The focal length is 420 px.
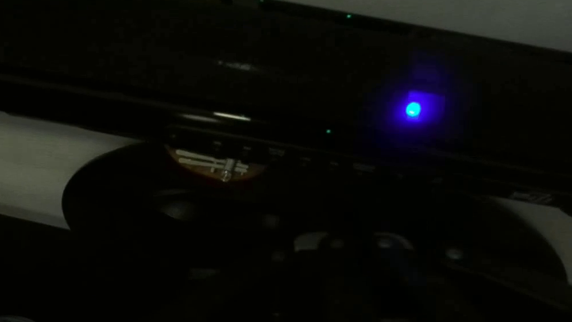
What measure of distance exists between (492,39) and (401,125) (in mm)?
91

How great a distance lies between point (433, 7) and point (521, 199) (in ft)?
0.360

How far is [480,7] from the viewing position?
0.232 meters

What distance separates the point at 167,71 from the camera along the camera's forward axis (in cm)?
18.4

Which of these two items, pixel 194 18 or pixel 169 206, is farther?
pixel 169 206

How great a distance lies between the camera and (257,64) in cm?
19.1

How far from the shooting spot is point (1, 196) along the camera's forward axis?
340 millimetres

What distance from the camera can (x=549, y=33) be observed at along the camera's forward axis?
0.239 meters

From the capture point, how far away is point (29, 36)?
18.0 cm

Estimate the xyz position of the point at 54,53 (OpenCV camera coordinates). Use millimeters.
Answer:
(-101, -47, 180)

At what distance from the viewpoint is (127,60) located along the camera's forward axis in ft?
0.602

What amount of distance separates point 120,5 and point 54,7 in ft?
0.093

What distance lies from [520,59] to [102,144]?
0.864ft

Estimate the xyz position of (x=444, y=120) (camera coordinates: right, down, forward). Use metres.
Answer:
(0.071, -0.018, 0.193)

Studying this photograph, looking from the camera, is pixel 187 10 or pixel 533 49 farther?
pixel 533 49

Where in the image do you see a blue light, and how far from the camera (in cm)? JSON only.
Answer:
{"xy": [413, 109], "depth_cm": 19.3}

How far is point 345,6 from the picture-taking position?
235mm

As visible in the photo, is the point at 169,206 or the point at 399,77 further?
the point at 169,206
